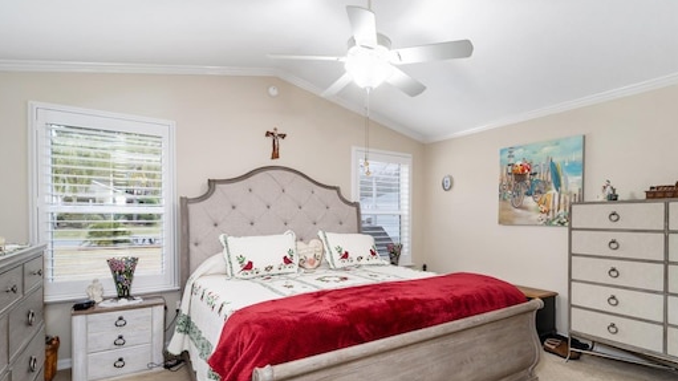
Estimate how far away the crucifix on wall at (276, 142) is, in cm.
385.4
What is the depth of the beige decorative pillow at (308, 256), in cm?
355.1
